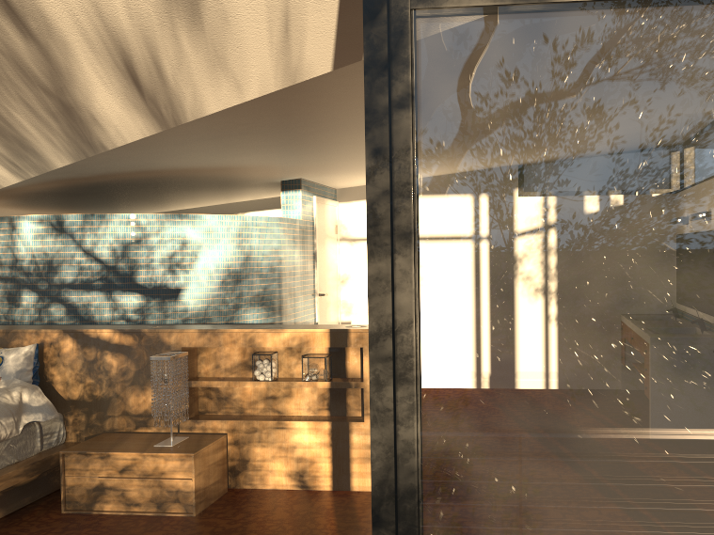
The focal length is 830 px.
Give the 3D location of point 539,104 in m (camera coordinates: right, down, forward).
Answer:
(0.42, -0.37, 1.88)

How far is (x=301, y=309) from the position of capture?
24.6 feet

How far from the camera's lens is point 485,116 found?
191cm

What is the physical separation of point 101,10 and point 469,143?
1.91 m

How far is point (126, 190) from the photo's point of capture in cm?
712

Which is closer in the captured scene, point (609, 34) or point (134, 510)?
point (609, 34)

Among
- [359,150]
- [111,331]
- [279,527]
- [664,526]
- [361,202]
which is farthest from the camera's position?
[361,202]

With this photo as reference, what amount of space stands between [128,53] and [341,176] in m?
4.19

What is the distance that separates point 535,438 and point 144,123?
334 centimetres

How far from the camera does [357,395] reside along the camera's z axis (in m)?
5.19

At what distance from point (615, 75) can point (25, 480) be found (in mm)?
4272

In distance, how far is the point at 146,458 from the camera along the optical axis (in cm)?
467

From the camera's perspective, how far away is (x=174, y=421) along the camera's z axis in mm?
4826

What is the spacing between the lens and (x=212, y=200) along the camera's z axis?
28.4 feet

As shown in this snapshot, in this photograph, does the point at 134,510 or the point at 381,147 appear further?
the point at 134,510

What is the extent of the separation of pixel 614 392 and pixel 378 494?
626 millimetres

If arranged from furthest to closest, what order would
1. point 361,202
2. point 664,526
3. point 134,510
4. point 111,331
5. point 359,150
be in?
point 361,202 → point 359,150 → point 111,331 → point 134,510 → point 664,526

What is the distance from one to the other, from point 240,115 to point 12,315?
9.62 ft

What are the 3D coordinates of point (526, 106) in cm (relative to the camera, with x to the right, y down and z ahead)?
(39, -37, 189)

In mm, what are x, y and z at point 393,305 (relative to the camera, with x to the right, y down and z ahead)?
(90, 91, 2016)

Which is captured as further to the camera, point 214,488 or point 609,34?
point 214,488

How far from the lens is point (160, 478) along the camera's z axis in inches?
183

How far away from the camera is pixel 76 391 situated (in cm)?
533
